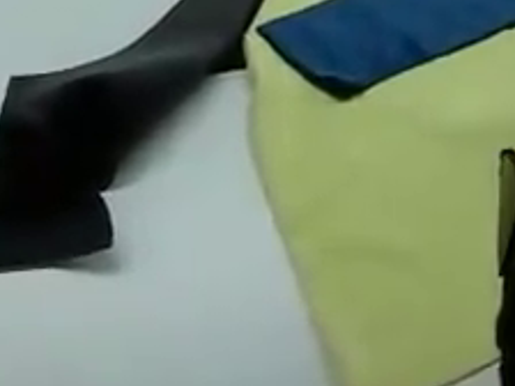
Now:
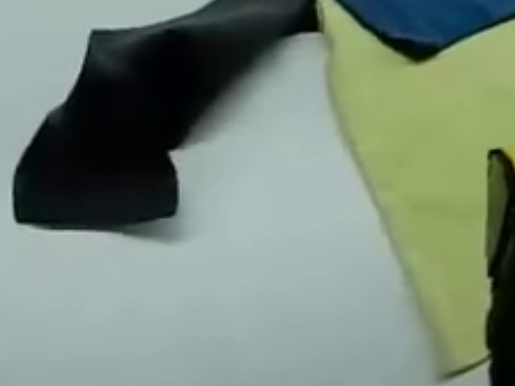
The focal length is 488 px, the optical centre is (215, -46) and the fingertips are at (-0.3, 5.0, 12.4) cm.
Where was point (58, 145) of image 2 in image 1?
out of view
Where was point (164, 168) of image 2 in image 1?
[97, 208]
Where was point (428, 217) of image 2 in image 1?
[345, 260]
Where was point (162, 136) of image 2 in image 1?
[90, 179]
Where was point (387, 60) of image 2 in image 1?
[311, 99]
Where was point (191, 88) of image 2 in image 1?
[112, 132]
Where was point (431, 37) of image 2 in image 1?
[357, 75]
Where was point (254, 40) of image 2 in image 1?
[176, 81]
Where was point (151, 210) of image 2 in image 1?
[88, 246]
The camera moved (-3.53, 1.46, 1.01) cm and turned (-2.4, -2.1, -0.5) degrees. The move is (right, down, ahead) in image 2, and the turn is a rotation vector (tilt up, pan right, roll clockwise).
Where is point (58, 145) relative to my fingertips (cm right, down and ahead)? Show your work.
Match in image 1: out of view, so can't triangulate
Estimated depth ~ 23.3 cm
Right of the camera ~ -8.3 cm
Down from the camera ~ 10.1 cm
From the fingertips = (right, down, depth) - fingertips = (-8.3, 10.1, 23.3) - (-0.3, 5.0, 12.4) = (-8.0, 5.1, 10.9) cm
Between the fingers? no
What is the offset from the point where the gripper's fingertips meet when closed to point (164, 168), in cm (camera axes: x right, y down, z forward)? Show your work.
Match in image 1: (97, 208)
Lens distortion: too large to triangulate
Estimated depth ~ 23.4 cm
Right of the camera ~ -2.7 cm
Down from the camera ~ 11.1 cm
From the fingertips = (right, down, depth) - fingertips = (-2.7, 11.1, 23.4) - (-0.3, 5.0, 12.4) = (-2.4, 6.1, 11.0) cm
Between the fingers? no
